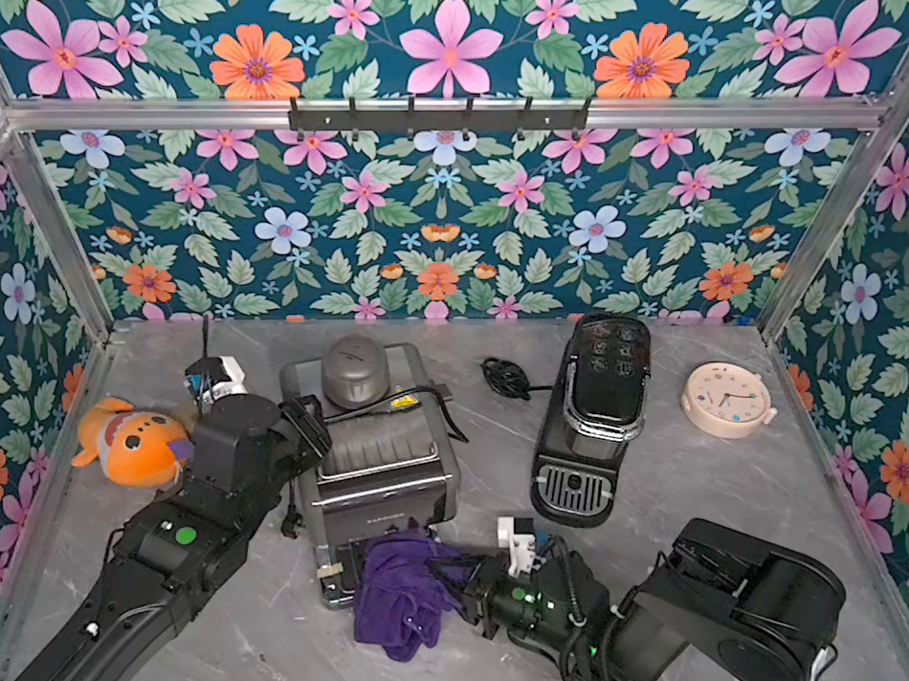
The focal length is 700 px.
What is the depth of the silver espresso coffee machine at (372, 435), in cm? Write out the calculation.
True span ≈ 21.0 cm
Endpoints: (361, 337), (382, 533)
Span in the image = √((382 - 361)² + (533 - 337)²) = 197 px
Depth = focal length × true span / span in the image = 700 × 21.0 / 197 = 74.6 cm
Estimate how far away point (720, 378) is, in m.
1.119
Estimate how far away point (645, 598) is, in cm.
55.2
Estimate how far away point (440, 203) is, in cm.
108.4
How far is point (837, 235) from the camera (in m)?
1.092
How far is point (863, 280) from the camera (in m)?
1.034
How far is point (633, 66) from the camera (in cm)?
91.7
